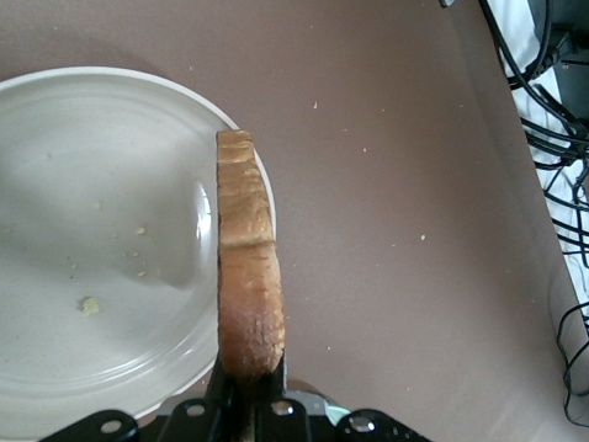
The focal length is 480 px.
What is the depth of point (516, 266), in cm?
53.9
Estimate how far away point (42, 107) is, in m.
0.212
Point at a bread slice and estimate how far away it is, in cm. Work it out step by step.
Location: (249, 280)
Endpoints: (219, 258), (277, 257)
Size in pixels = √((277 − 219)² + (258 − 257)²) = 58 px
Physical size ≈ 1.6 cm
Depth = focal length × physical size / size in pixels = 480 × 1.6 / 58 = 13.2 cm
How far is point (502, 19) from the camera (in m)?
0.383
